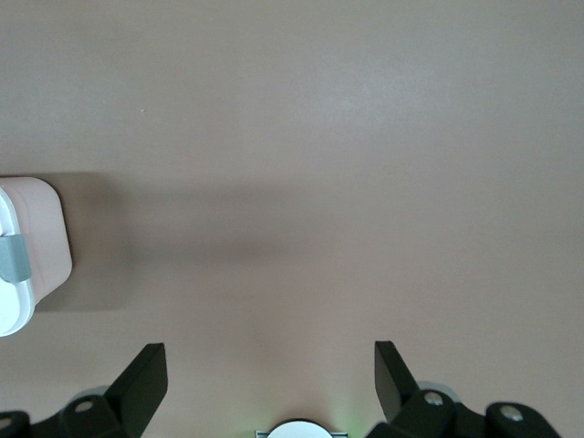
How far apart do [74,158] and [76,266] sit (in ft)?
0.64

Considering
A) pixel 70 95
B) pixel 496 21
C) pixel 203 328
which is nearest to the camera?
pixel 496 21

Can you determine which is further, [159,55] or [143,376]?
[159,55]

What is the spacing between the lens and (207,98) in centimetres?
55.0

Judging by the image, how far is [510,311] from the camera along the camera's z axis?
61.9 centimetres

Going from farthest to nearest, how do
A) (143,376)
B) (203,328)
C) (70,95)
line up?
(203,328), (70,95), (143,376)

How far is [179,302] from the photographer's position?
2.101 ft

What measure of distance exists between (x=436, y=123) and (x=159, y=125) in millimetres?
438

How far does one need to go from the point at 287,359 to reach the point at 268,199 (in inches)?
12.12

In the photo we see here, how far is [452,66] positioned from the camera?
525mm

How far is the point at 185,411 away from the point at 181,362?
0.376 feet

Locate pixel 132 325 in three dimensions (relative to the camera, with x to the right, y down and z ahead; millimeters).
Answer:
(-302, 196, 656)

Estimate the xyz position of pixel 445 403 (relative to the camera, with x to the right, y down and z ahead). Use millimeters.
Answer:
(44, 53, 102)

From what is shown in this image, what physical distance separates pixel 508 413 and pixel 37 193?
0.65m

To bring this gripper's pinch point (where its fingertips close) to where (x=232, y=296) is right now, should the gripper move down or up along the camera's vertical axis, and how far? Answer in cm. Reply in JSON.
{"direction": "down", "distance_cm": 7.6}

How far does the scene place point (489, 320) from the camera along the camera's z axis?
62.5 centimetres

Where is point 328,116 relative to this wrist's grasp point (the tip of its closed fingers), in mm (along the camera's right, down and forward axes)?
(65, -222, 386)

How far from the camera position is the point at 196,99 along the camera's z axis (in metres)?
0.55

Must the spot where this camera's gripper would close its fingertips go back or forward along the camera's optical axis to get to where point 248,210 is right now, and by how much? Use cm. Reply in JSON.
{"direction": "forward", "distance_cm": 42.9}

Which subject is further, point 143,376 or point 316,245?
point 316,245

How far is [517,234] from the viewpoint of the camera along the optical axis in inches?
23.01

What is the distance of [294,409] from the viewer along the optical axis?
689 mm

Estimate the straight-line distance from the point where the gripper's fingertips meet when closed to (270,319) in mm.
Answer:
494

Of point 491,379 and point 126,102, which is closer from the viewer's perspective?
point 126,102

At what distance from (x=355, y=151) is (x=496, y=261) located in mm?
308

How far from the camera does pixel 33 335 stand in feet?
2.20

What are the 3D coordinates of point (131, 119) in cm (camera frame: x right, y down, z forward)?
(-26.1, -16.1, 56.3)
